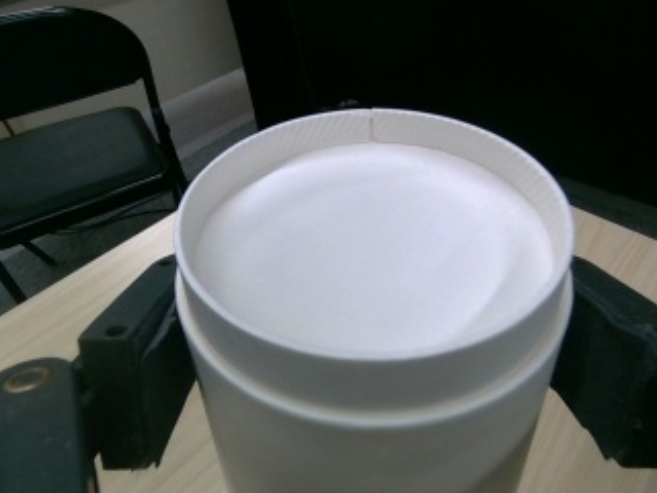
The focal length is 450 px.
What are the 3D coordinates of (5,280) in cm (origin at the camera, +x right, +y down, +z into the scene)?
(-76.3, 8.0, 103.3)

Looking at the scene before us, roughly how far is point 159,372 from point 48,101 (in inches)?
36.15

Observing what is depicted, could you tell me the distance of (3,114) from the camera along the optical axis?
781 millimetres

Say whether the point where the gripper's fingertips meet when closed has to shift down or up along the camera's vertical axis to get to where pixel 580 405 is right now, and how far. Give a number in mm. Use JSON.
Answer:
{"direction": "down", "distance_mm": 22}

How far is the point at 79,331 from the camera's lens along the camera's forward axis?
0.37 meters

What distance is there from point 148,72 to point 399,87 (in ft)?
2.71

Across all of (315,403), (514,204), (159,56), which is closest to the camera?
(315,403)

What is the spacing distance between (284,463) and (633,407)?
5.6 centimetres

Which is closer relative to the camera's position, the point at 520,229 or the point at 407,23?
the point at 520,229

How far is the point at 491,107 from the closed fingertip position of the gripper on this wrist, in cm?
132.9

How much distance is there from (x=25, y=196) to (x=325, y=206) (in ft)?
3.45

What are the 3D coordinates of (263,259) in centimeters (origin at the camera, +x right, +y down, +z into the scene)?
(-1.2, 0.2, 8.0)

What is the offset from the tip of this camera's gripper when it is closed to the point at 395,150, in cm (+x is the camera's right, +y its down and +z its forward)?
(0.7, -2.9, -1.4)

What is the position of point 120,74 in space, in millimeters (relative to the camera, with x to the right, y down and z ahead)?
(-390, -321, 825)

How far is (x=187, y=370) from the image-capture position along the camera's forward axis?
3.31 inches

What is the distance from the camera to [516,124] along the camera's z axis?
128.3 centimetres

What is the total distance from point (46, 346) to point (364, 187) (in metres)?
0.38

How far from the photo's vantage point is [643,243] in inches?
15.91

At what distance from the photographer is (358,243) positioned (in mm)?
81

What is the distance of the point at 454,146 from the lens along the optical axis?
0.312ft

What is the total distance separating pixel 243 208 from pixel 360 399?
4.6 centimetres

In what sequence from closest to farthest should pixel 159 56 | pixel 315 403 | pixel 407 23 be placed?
1. pixel 315 403
2. pixel 407 23
3. pixel 159 56

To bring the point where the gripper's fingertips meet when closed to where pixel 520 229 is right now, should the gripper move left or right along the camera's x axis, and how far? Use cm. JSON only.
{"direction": "right", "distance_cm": 2.6}

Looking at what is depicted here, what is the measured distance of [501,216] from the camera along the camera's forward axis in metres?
0.08

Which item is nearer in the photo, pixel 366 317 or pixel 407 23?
pixel 366 317

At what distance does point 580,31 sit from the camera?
1034mm
